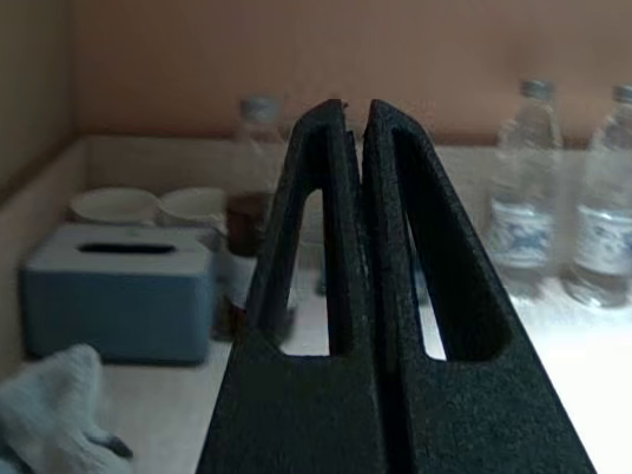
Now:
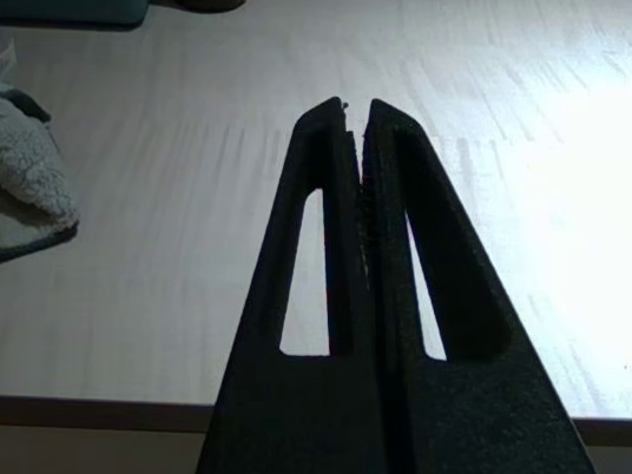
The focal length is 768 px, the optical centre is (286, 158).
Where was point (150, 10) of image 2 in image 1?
[212, 347]
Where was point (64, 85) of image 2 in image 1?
[142, 418]
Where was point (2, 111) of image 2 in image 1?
[104, 459]
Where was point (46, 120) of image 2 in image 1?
[130, 457]
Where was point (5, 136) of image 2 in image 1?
out of view
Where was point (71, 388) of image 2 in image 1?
out of view
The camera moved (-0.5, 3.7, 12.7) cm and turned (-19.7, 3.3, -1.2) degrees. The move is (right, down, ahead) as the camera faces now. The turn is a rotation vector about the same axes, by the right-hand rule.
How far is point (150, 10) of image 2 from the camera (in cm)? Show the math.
Match in image 1: (212, 347)
Lens distortion: small
Without the rotation = (212, 347) rotated by (19.7, -3.3, 1.2) degrees = (168, 77)
Parallax in y = 77 - 10 = 67 px
Pixels from centre = 77 - 158 = -81 px
Depth = (focal length × move down - pixels from centre × move ahead) / parallax = (768 × 3.7 - (-81) × 12.7) / 67 = (2841.6 - (-1028.7)) / 67 = 3870.3 / 67 = 57.8 cm
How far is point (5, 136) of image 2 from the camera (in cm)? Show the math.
Match in image 1: out of view, so can't triangulate
Estimated depth ≈ 36.5 cm
